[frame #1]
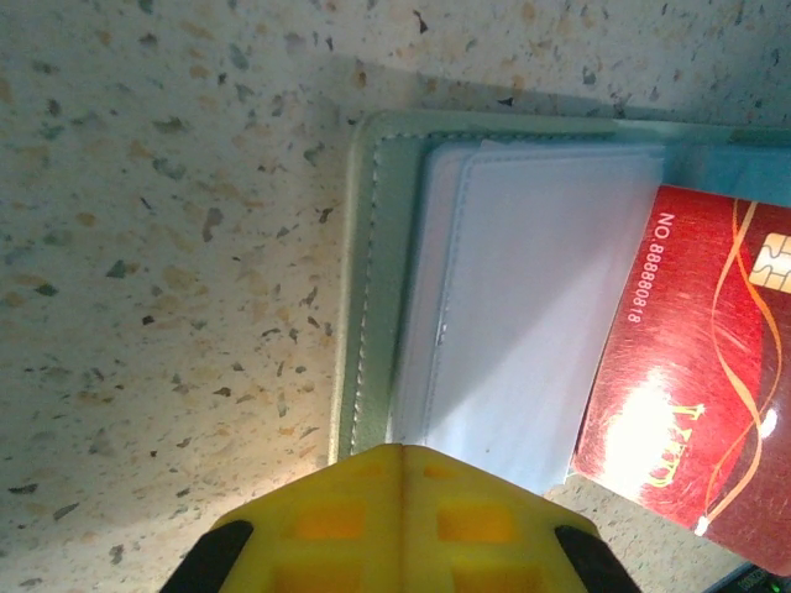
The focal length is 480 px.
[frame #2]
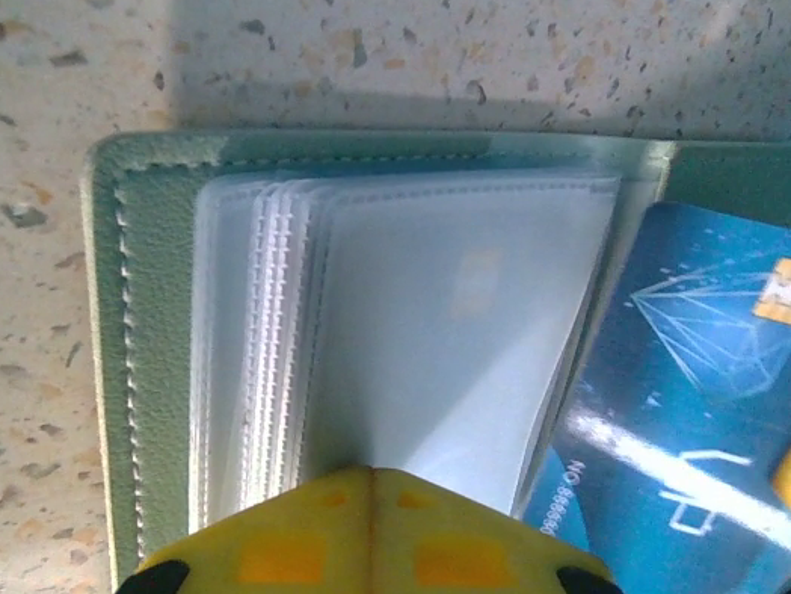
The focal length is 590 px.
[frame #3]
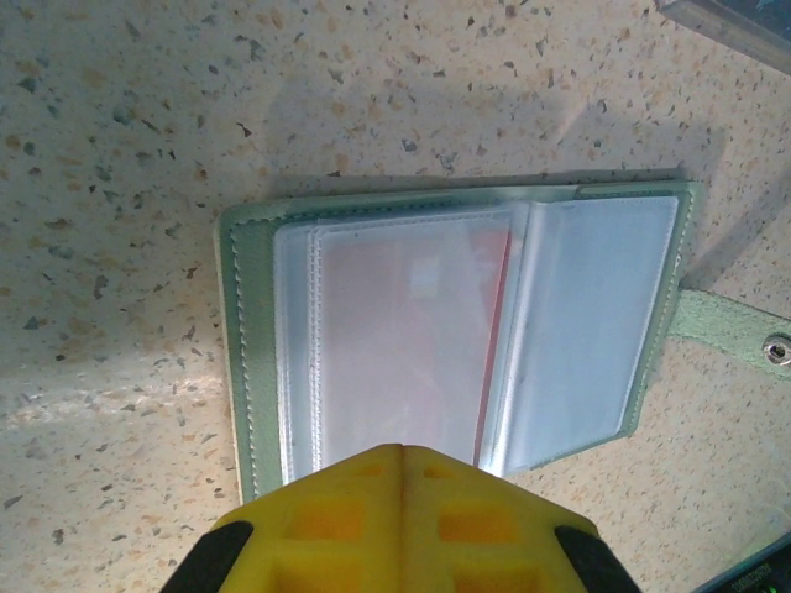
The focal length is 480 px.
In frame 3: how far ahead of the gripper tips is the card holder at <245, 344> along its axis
2.4 centimeters

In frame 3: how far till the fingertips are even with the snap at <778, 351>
7.6 centimeters

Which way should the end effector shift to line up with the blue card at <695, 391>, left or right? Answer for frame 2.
right

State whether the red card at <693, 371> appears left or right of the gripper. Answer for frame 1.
right

